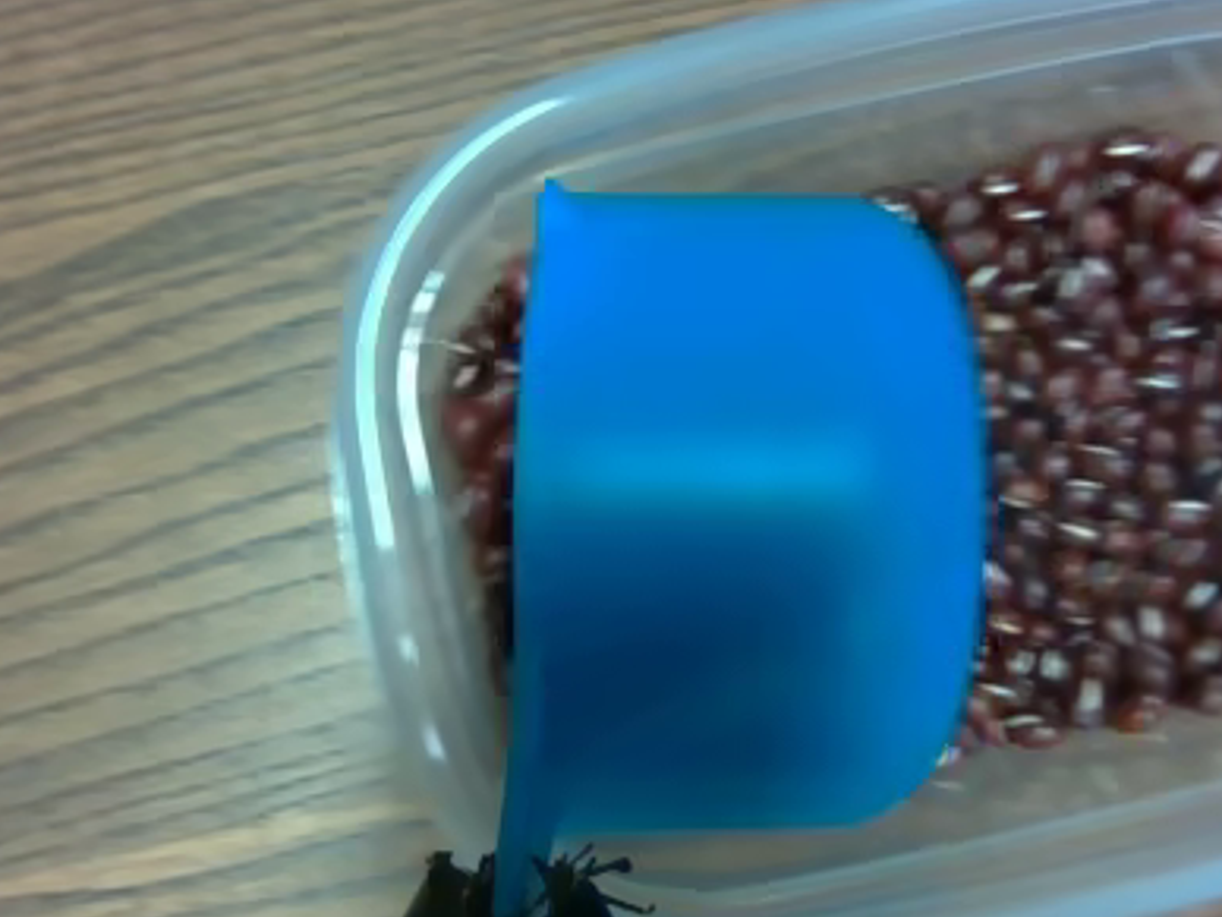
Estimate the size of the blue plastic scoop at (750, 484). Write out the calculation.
Real size: about 7.2 cm
Endpoints: (737, 830), (762, 197)
Size in pixels = sqrt((762 - 737)^2 + (830 - 197)^2) = 633 px
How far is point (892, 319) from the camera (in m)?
0.109
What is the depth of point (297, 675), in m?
0.195
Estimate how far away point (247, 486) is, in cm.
19.6
